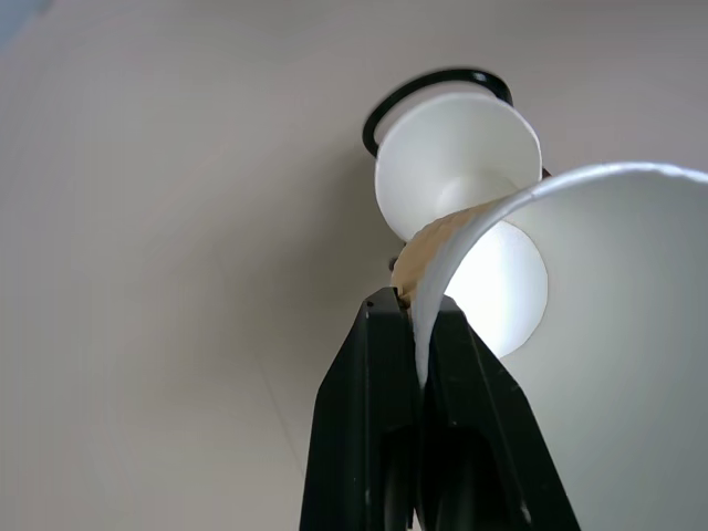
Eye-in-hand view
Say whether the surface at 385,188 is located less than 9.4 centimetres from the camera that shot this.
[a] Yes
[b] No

[b] No

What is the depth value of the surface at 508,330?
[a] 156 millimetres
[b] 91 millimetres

[a] 156 millimetres

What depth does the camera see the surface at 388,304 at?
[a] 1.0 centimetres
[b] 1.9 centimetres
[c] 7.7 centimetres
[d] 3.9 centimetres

[c] 7.7 centimetres

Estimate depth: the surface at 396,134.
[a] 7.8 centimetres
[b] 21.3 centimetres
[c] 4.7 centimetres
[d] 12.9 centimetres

[b] 21.3 centimetres

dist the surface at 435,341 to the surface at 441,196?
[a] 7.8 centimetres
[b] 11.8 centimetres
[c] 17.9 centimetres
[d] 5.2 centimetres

[c] 17.9 centimetres

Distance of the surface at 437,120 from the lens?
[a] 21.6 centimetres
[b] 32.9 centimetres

[a] 21.6 centimetres

